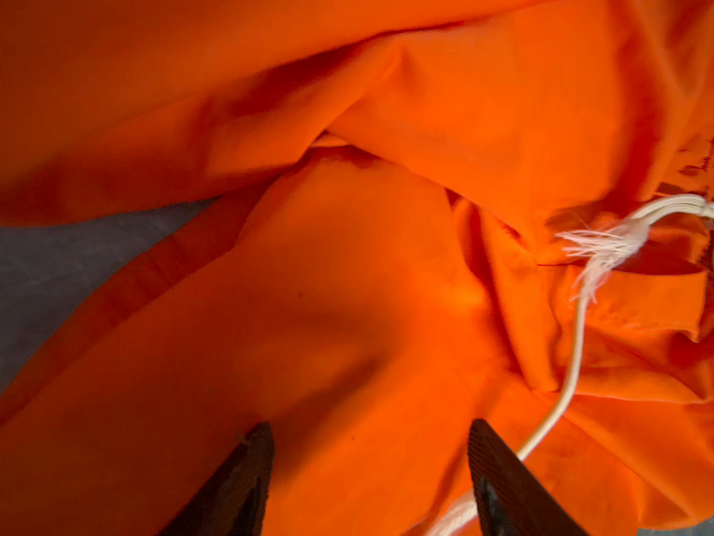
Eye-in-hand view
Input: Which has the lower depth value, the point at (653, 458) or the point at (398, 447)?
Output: point at (398, 447)
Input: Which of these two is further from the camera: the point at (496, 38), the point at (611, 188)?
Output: point at (611, 188)
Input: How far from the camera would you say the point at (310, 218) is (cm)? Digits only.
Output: 10.2
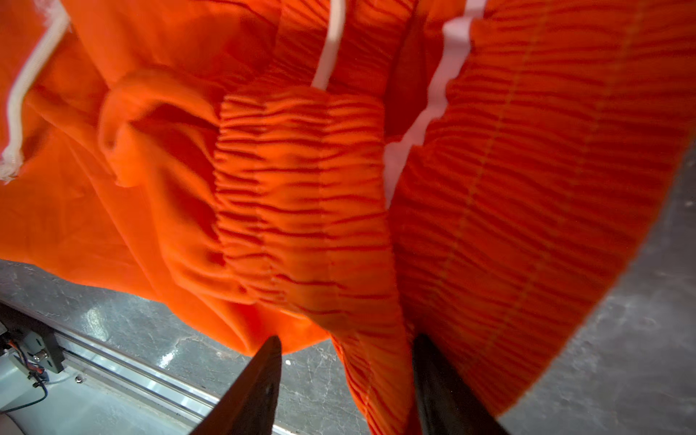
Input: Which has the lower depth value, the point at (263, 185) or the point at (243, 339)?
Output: point at (263, 185)
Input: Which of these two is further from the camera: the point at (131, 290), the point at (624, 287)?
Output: point at (131, 290)
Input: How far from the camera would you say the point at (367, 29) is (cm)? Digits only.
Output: 8.9
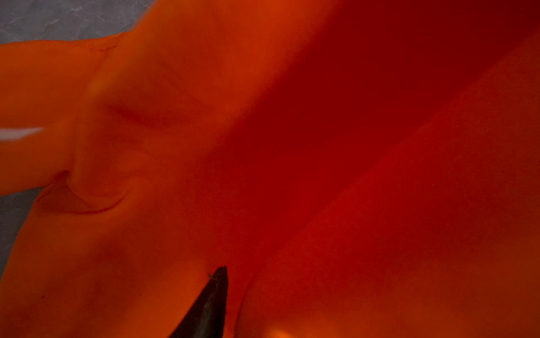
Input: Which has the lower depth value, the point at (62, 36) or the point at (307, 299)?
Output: point at (307, 299)
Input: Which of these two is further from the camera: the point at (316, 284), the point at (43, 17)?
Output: point at (43, 17)
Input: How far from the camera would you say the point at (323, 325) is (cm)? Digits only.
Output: 8.0
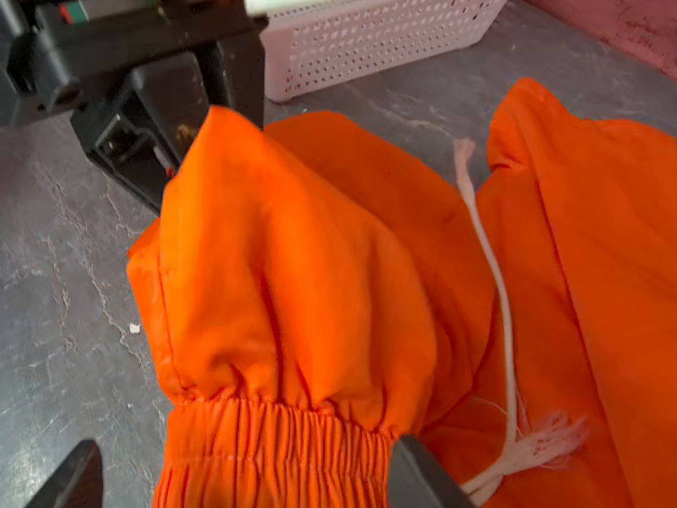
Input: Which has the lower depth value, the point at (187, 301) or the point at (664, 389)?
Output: point at (187, 301)
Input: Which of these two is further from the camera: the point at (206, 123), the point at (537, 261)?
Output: point at (537, 261)
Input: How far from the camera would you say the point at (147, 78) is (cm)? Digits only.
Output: 11.7
